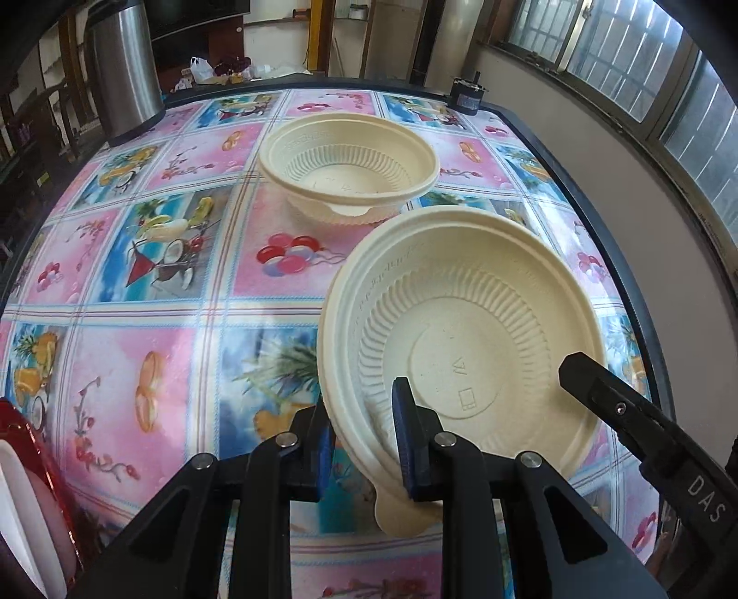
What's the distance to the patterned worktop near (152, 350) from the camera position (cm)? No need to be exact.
15
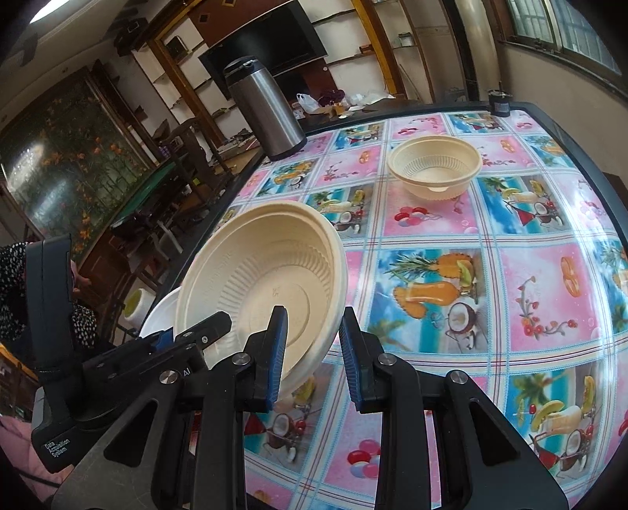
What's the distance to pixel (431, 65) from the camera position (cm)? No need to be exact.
141
